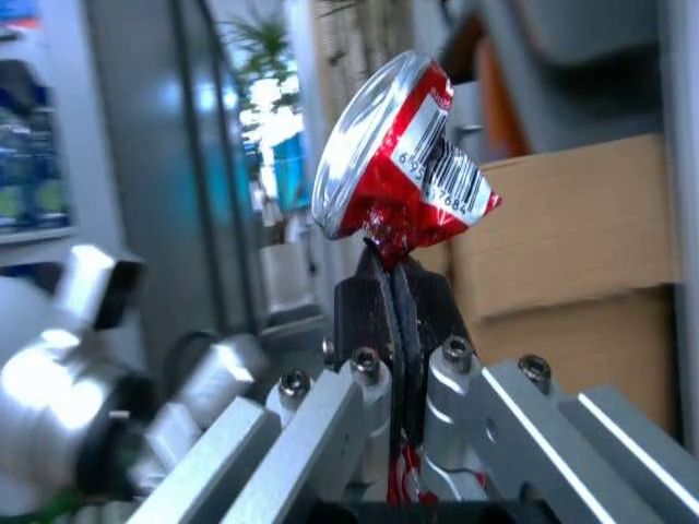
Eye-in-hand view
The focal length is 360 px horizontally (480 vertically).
Input: Does the camera see the surface at (603, 253) from a shorter distance than the surface at (397, 203)? (Y/N)
Output: N
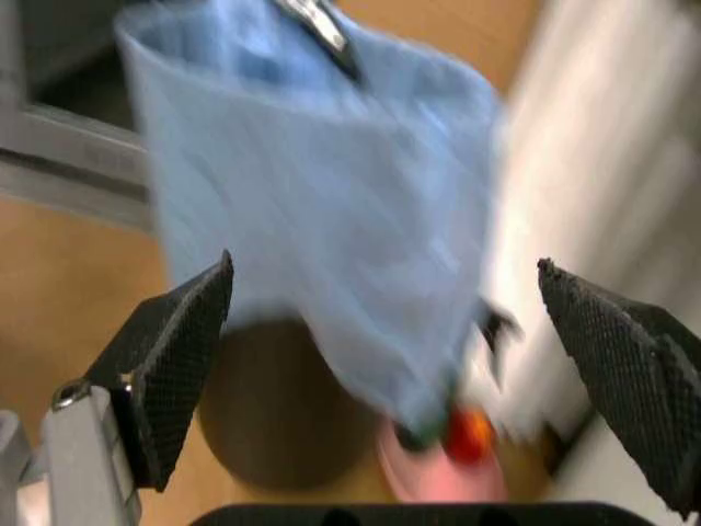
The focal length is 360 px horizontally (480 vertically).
Input: Does the camera see the surface at (648, 434) from a shorter distance than the surface at (186, 501)? (Y/N)
Output: Y
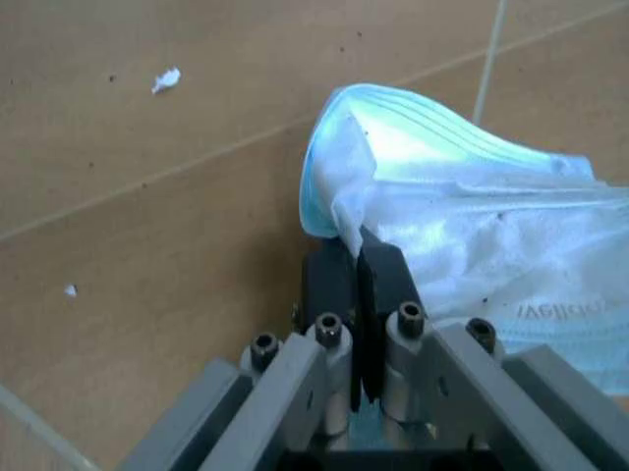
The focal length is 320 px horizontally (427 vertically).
Input: Does the camera see the surface at (80, 197) from a shorter distance than the surface at (54, 36)? (Y/N)
Output: Y
